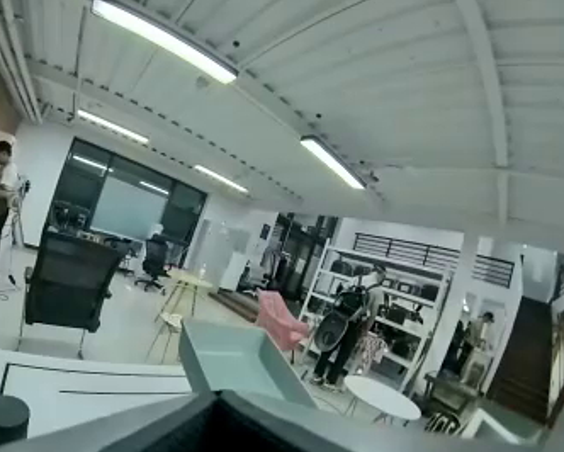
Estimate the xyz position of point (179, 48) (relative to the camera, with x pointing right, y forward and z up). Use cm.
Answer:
(-69.0, 170.2, 138.8)

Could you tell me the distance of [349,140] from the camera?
10.471 ft

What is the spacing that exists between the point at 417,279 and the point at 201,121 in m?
3.833

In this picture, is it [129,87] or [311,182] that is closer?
[129,87]

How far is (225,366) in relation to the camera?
29.4 cm

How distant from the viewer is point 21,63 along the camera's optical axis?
186.1 cm

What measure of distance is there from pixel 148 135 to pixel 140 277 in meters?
2.713

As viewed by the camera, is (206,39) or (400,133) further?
(400,133)

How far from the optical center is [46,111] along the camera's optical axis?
3.431 metres

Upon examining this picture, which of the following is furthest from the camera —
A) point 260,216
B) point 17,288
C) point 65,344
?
point 260,216

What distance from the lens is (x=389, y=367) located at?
3602mm

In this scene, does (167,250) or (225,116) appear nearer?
(225,116)

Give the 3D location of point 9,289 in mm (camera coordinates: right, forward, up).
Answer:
(-2934, 1742, -605)

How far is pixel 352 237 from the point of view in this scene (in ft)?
17.968

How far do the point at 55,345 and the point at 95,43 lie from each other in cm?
320.4

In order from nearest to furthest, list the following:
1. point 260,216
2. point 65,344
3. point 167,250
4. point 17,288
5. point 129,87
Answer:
point 65,344, point 17,288, point 129,87, point 167,250, point 260,216

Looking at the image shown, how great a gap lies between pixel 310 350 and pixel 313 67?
3550mm

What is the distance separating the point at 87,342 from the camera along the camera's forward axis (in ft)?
5.417

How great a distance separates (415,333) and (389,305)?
551mm

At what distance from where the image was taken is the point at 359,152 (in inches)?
133.09

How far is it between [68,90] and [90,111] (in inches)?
19.69

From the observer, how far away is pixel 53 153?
11.550 feet

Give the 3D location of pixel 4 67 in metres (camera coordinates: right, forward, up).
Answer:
(-3.263, 1.864, 2.287)
